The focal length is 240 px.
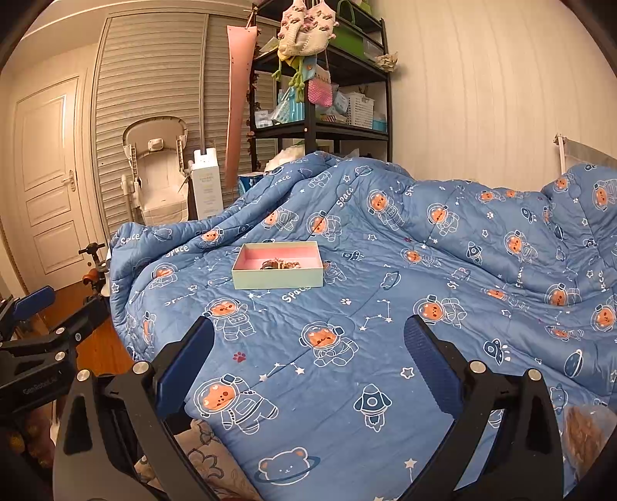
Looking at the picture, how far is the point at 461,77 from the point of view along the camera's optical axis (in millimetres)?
913

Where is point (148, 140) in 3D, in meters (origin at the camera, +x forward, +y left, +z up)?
(1.207, 1.068, 0.724)

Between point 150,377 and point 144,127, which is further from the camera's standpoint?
point 144,127

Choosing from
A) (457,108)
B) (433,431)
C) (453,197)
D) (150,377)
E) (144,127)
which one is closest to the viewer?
(150,377)

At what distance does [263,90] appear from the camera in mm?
1788

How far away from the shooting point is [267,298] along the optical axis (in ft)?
1.566

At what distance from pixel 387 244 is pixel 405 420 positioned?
51.0 cm

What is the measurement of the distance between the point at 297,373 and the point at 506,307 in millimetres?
426

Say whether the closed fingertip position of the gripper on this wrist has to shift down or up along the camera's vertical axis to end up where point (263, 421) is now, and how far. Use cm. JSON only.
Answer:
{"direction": "down", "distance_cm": 17.1}

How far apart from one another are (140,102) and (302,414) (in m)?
1.927

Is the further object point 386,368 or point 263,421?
point 386,368

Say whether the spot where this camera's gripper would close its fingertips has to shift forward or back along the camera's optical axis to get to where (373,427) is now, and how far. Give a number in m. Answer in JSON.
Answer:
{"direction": "forward", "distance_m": 0.085}

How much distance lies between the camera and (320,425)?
22.2 cm

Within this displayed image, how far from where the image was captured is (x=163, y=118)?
1237mm

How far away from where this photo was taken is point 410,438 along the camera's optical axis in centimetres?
19.0

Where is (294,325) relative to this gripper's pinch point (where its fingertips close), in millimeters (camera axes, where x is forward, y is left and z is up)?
(275, 26, -98)

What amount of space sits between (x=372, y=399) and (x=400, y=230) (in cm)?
51.9

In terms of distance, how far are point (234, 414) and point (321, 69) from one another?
1.176 metres

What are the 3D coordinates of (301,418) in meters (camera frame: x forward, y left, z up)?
(0.232, 0.008, -0.205)

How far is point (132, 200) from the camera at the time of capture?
1229mm

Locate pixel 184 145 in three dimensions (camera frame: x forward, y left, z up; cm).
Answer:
(139.0, 86.5, 72.5)

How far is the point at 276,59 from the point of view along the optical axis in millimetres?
963

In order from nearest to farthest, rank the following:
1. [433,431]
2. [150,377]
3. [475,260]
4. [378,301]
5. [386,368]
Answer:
1. [150,377]
2. [433,431]
3. [386,368]
4. [378,301]
5. [475,260]

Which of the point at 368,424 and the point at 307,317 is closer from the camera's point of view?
the point at 368,424

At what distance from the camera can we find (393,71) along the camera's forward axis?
4.003 feet

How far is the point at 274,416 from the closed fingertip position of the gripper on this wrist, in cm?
20.3

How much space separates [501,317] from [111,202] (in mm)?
2004
